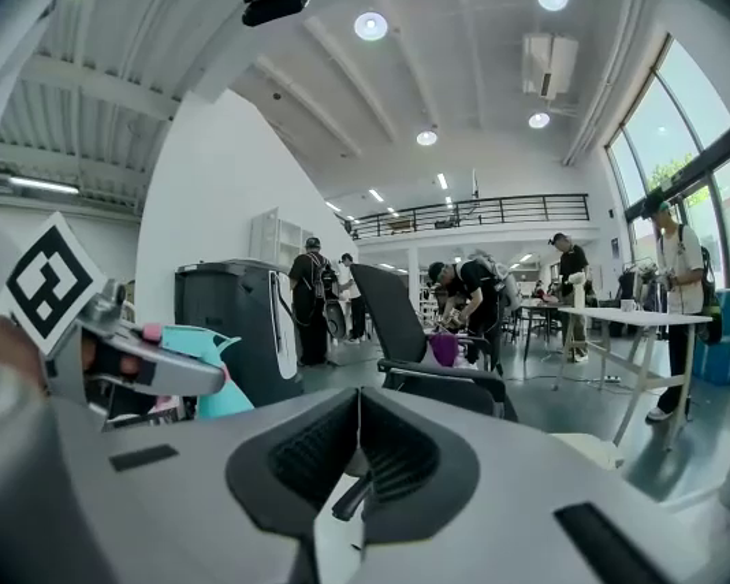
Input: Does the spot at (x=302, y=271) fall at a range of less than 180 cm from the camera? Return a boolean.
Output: False
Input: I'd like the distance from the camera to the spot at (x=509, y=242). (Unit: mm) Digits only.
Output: 4914
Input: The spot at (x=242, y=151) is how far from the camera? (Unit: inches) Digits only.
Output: 86
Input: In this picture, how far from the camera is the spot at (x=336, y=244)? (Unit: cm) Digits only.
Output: 425
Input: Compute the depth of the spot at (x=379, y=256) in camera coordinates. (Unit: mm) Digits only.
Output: 7081
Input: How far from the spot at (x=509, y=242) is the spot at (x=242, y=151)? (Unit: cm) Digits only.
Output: 622
